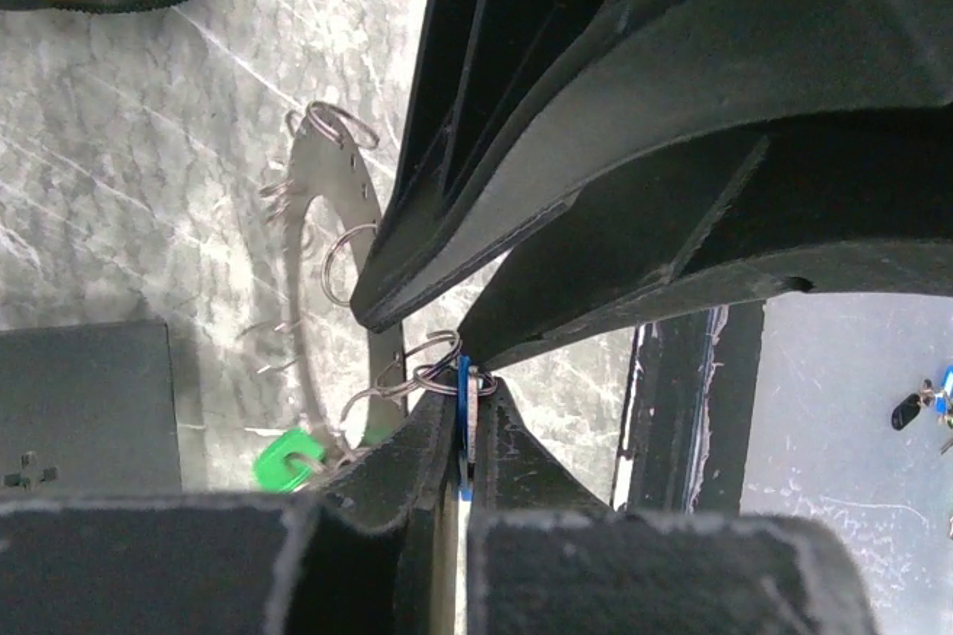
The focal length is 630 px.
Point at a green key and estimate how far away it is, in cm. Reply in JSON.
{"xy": [287, 461], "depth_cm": 28.0}
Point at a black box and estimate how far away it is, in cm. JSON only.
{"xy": [39, 402], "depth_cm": 21.1}
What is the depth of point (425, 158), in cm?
13.4
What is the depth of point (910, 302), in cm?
56.4
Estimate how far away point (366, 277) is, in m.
0.141
